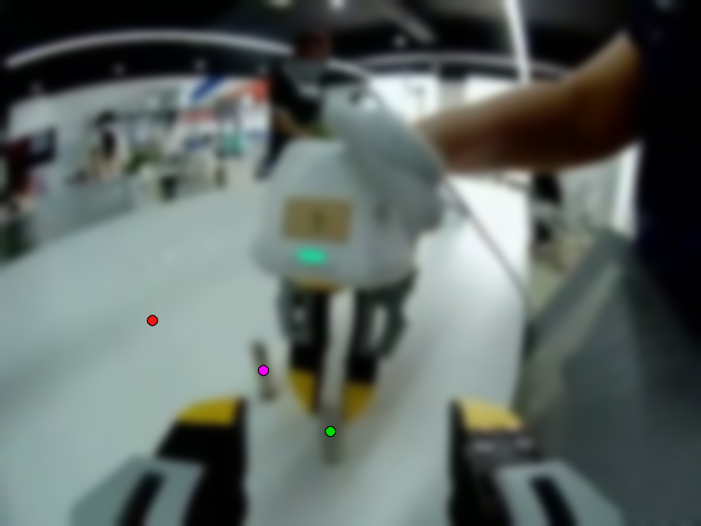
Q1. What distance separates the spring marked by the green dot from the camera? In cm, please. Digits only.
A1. 18.6

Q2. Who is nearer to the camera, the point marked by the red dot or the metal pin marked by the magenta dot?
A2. metal pin marked by the magenta dot

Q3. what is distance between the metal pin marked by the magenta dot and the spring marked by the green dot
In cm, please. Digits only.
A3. 7.0

